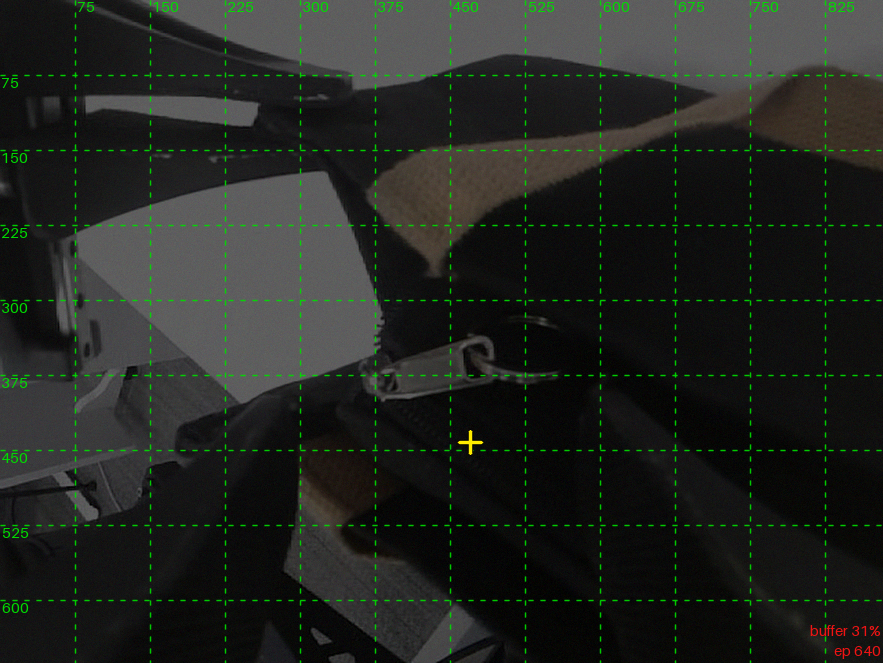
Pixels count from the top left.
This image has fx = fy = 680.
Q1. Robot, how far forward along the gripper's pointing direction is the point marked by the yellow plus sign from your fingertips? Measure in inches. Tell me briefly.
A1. Looks like 0.5 in.

